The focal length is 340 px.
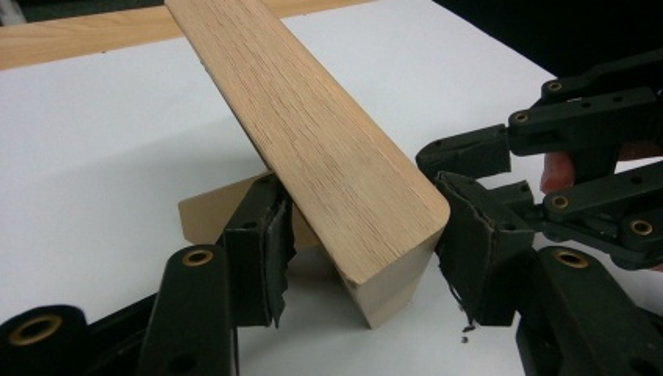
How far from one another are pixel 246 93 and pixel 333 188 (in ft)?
0.114

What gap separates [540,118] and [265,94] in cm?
11.8

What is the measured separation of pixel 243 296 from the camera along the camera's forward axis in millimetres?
70

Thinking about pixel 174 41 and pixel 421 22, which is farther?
pixel 421 22

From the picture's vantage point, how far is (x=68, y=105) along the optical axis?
226 mm

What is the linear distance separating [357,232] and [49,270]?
172 millimetres

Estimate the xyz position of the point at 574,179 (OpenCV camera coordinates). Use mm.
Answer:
(111, -4, 153)

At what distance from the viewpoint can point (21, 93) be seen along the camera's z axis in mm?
224

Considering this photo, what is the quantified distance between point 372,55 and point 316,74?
0.283 m

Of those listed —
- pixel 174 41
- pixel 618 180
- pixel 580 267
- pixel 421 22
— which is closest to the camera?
pixel 580 267

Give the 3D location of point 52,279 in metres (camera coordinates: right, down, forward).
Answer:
(-0.131, 0.043, 0.158)

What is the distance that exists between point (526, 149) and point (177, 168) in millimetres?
193

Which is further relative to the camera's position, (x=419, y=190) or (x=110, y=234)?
(x=110, y=234)

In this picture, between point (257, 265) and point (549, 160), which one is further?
point (549, 160)

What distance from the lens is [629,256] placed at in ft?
0.357

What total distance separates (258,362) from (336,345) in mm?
38

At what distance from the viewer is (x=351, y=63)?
1.077 feet

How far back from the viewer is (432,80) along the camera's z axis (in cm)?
33.7

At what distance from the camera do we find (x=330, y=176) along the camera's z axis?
72mm

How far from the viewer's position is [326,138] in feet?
0.253

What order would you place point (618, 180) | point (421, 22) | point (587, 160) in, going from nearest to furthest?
point (618, 180), point (587, 160), point (421, 22)

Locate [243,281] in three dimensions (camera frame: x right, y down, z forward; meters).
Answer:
(-0.018, 0.019, 0.070)

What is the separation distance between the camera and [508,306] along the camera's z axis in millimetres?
70
